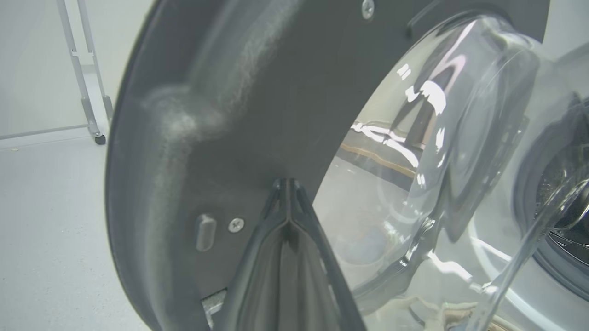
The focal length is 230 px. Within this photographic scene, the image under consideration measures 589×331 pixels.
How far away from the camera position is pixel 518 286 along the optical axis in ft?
1.16

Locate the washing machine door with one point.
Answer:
(207, 115)

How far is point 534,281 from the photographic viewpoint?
338 mm
